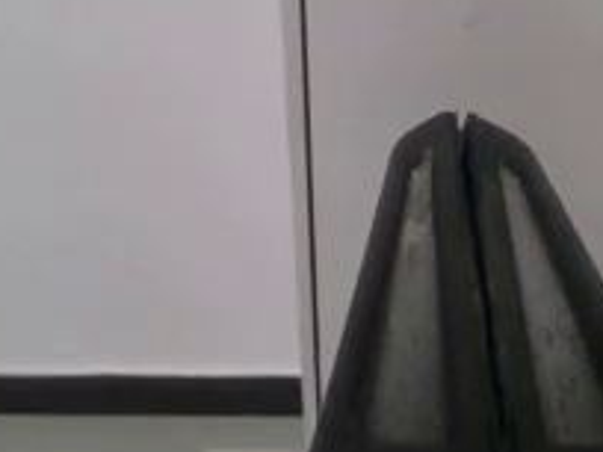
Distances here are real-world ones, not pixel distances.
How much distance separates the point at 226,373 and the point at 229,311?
0.10 metres

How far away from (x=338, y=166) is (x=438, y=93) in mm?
72

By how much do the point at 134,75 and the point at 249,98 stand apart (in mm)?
100

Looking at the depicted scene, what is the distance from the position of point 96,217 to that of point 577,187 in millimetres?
549

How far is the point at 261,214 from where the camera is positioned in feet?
3.15

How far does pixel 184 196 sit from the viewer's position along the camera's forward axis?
0.94 metres

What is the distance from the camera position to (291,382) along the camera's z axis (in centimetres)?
113.2

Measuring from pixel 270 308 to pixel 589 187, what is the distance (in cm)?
55.5

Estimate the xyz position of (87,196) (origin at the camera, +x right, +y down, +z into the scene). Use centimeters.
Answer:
(-20.2, -2.9, 94.7)

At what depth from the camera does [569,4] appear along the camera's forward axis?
18.30 inches

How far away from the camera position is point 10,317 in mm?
1077

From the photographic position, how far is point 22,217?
0.97 metres

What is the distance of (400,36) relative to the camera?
0.48 m

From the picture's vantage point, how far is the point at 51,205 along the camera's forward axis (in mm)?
958

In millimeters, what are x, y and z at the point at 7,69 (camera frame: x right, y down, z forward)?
(-249, -134, 848)

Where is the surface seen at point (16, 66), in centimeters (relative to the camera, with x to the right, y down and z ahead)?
(-24.1, -13.7, 84.7)

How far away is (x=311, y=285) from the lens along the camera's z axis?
1.953 ft

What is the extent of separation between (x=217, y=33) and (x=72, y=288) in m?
0.36
